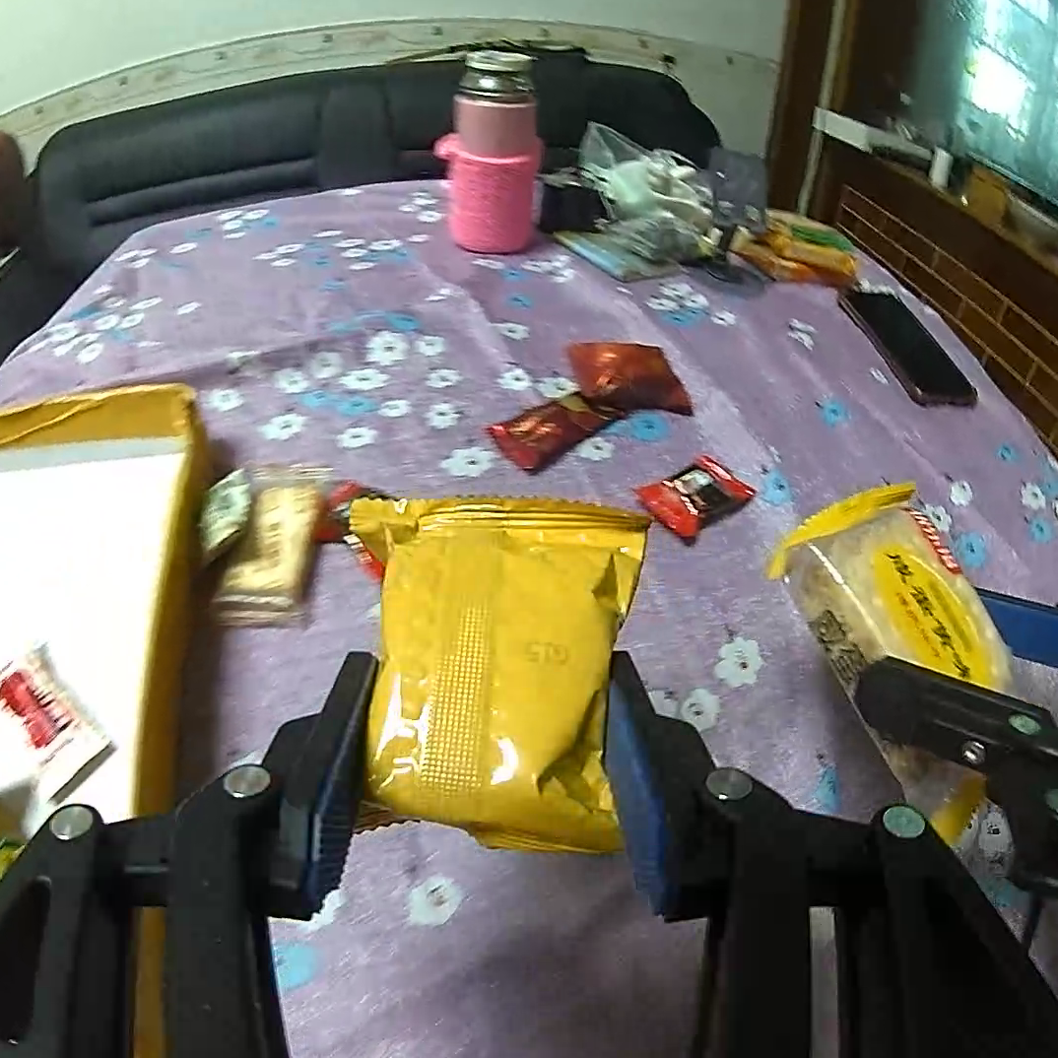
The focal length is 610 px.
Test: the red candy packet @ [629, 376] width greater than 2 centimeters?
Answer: Yes
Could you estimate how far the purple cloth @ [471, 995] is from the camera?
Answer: 14 centimeters
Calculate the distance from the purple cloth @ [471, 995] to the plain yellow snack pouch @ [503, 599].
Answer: 14 centimeters
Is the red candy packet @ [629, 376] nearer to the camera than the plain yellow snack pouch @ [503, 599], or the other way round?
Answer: The plain yellow snack pouch
